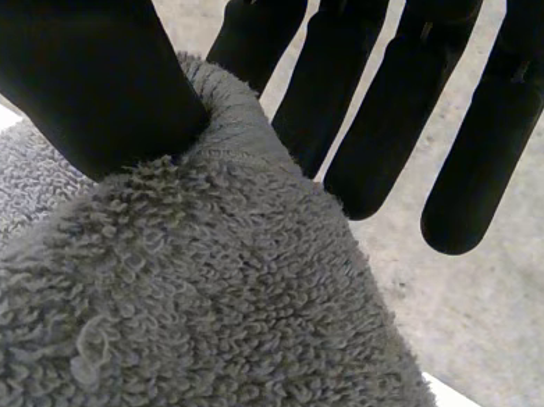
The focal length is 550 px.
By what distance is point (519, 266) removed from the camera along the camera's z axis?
573 mm

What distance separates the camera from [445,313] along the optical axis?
0.614m

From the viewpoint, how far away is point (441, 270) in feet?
2.010

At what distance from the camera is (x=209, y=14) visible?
28.33 inches

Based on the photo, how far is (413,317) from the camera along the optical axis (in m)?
0.633

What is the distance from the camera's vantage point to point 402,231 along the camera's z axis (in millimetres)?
629

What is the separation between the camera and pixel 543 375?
572 millimetres

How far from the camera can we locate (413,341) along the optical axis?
25.04 inches
